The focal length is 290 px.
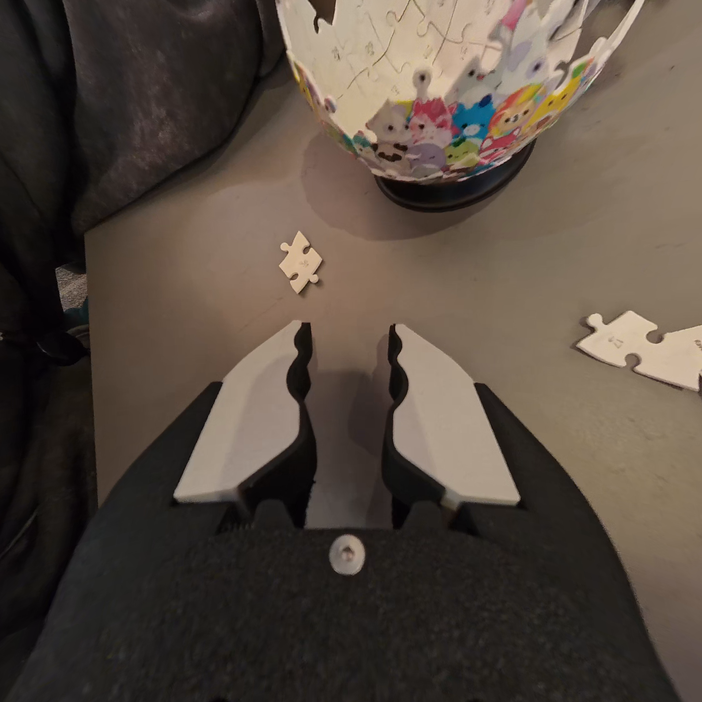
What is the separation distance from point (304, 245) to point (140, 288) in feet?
0.49

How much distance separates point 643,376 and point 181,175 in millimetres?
339

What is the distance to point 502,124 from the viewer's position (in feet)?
0.31

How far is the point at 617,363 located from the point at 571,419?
30mm

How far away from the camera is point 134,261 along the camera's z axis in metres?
0.25

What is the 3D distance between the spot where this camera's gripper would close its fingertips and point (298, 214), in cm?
10.8

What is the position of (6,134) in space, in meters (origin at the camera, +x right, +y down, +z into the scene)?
(-0.252, -0.159, 0.216)

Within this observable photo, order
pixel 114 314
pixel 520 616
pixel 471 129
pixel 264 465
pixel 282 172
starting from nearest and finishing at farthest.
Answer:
pixel 520 616
pixel 264 465
pixel 471 129
pixel 282 172
pixel 114 314

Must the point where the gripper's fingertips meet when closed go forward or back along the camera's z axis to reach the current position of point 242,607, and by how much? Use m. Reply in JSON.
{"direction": "back", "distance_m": 0.100}

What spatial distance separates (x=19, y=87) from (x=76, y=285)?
0.18 meters

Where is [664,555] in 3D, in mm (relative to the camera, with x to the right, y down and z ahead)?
(116, 76, 109)

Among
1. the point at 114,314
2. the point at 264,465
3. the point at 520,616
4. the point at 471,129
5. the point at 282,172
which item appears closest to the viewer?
the point at 520,616

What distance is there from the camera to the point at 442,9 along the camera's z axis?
143 mm

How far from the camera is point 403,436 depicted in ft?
0.24

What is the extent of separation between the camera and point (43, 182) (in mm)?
241

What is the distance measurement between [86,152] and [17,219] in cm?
8.0

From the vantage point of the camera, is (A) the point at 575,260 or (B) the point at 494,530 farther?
(A) the point at 575,260

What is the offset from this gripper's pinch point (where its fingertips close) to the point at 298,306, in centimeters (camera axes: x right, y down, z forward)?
(-3.3, -1.8, 4.4)

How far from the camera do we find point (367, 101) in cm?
15.7

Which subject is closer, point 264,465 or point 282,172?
point 264,465

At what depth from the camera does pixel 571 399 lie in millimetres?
129

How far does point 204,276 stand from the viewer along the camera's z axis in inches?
8.62

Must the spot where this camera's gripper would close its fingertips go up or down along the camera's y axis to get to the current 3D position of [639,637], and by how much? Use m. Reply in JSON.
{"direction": "down", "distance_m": 0.053}

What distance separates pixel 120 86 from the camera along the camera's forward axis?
21.3 cm

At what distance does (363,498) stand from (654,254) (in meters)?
0.17

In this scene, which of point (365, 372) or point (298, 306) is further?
point (298, 306)

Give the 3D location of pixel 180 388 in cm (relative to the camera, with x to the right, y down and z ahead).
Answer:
(-11.8, 2.6, 20.4)
